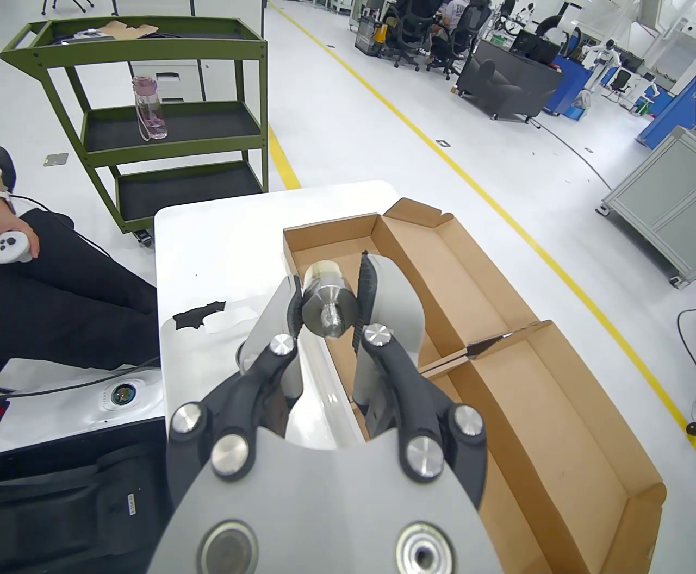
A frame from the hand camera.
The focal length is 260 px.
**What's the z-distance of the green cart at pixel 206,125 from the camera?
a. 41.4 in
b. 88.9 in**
a

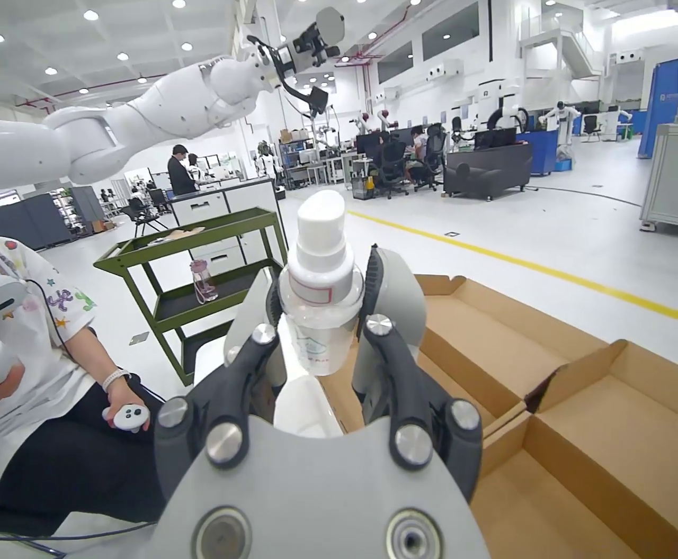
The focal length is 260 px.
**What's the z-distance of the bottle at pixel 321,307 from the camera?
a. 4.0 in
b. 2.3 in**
a

